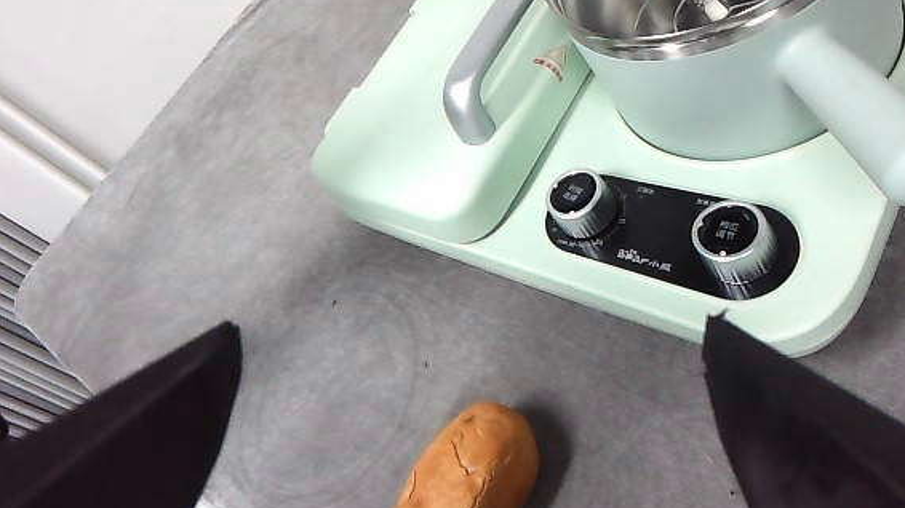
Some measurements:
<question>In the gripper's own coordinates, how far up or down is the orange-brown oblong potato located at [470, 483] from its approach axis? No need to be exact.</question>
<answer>It's 19 centimeters down.</answer>
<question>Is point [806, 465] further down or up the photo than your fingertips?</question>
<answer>Point [806, 465] is further down in the photo.</answer>
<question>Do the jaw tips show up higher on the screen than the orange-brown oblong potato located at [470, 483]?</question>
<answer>Yes.</answer>
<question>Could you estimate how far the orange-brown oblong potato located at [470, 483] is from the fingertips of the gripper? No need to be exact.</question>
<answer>My estimate: 25 centimeters.</answer>
